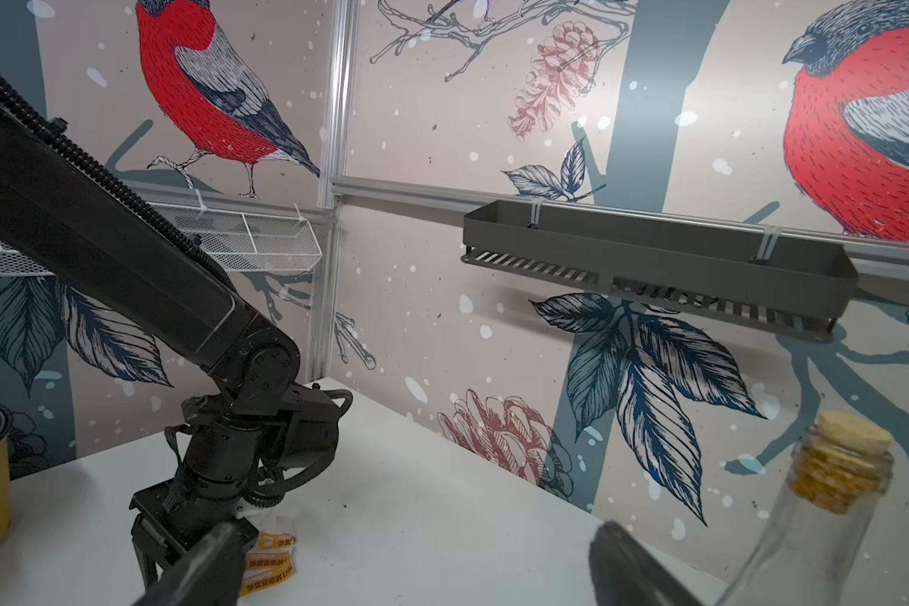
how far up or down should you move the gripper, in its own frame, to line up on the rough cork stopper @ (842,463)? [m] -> 0.036 meters down
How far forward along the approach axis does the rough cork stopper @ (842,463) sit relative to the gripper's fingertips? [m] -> approx. 0.059 meters
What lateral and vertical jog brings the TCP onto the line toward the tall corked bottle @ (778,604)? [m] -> 0.161 meters right; 0.100 meters down
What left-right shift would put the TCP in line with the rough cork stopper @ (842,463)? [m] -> 0.173 meters right
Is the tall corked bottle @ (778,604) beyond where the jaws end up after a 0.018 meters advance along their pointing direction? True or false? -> true
